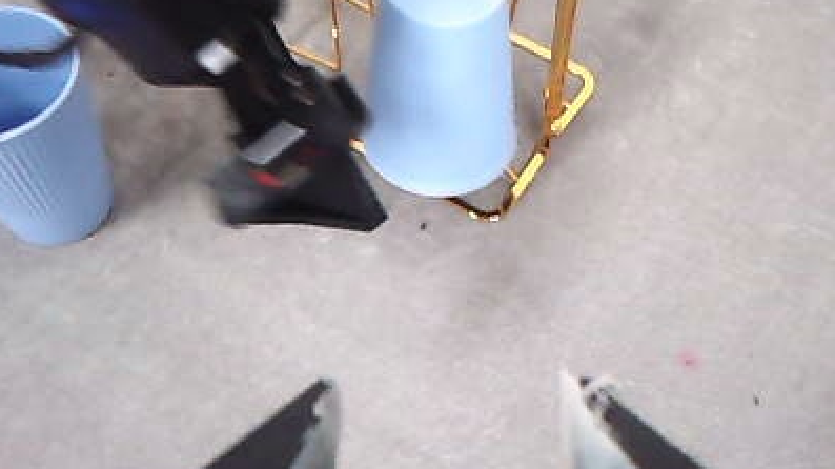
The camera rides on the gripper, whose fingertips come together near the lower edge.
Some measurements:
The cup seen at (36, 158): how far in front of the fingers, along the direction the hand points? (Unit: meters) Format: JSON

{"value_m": 0.312}

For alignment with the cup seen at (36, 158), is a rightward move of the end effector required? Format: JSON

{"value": false}

